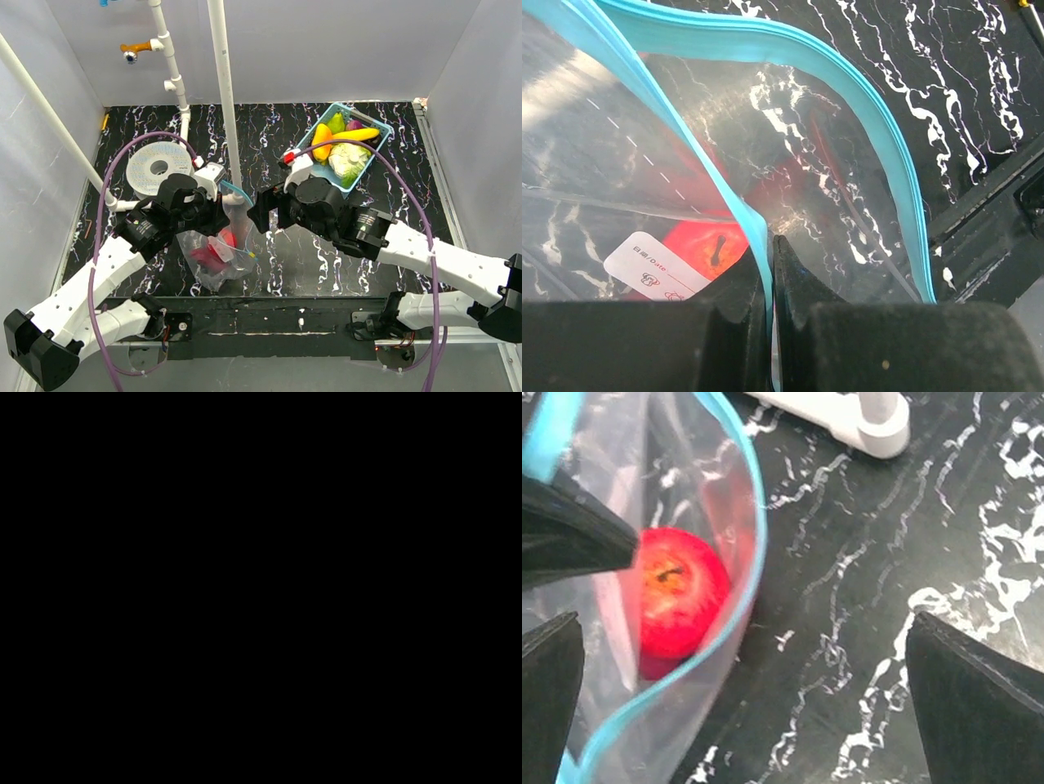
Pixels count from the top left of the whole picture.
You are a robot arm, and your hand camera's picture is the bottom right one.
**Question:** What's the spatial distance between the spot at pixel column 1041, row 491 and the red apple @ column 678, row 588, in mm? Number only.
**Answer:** 242

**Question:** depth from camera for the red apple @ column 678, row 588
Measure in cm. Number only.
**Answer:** 31.4

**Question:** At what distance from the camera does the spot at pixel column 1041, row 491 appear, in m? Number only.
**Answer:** 0.373

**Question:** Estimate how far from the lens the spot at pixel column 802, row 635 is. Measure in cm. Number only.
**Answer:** 39.2

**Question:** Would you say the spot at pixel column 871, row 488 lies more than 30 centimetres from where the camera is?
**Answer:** Yes.

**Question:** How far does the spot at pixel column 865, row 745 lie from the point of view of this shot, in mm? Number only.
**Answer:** 368

